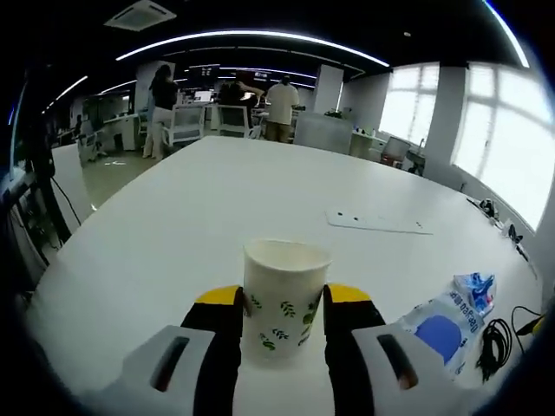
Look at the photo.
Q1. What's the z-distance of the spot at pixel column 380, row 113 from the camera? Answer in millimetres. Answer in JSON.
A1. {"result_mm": 3729}

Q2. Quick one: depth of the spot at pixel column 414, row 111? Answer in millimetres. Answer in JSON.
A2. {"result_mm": 2541}

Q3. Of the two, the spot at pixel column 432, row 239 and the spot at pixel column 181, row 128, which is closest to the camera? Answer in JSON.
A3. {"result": "spot at pixel column 432, row 239"}

